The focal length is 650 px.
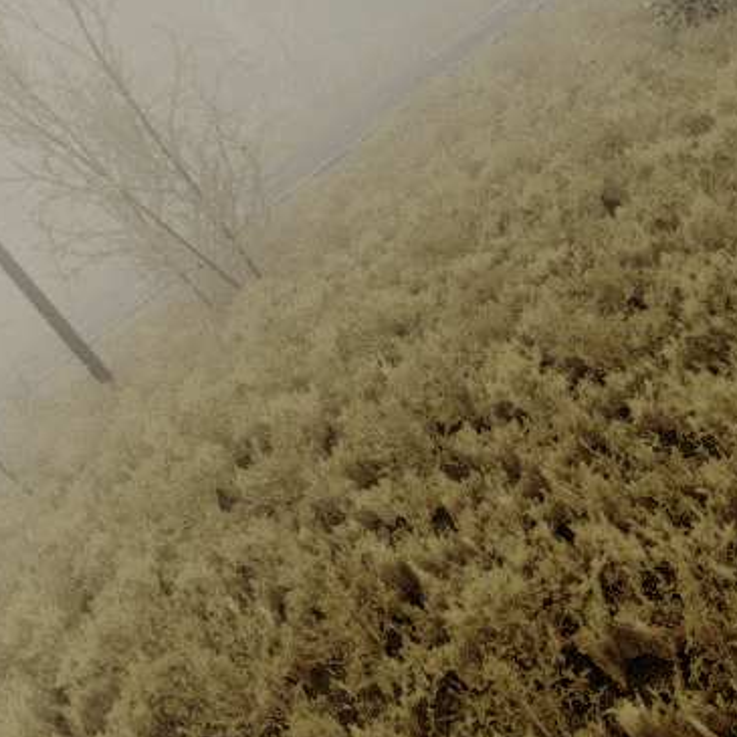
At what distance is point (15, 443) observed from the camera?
13.5 meters

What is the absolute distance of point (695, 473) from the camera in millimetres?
4152

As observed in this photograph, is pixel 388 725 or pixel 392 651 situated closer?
pixel 388 725

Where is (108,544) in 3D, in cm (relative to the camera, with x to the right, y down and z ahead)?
(-299, 197, 736)

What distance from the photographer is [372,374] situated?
6.74m

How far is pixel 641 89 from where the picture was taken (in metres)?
9.15

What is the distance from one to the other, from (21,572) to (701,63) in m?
10.7

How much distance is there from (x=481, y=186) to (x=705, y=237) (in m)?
4.12

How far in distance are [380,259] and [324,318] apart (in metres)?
1.40

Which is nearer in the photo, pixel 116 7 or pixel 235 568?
pixel 235 568

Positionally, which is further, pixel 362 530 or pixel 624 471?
pixel 362 530

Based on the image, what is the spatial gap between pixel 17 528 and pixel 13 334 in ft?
73.9

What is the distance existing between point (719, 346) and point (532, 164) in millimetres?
5008

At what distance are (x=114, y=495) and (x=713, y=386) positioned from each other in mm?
6887

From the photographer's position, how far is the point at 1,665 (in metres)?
6.79

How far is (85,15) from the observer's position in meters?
28.9

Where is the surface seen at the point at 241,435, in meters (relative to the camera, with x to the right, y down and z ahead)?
(-1.52, 0.75, 7.61)

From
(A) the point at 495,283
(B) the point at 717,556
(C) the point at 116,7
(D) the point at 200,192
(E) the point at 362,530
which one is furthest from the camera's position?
(C) the point at 116,7

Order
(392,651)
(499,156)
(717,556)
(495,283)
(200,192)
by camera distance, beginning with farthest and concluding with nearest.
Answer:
(200,192)
(499,156)
(495,283)
(392,651)
(717,556)

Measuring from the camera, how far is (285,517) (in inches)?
239

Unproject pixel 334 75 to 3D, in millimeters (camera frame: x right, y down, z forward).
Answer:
(-1577, -13607, 28440)

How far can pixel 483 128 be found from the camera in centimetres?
1196
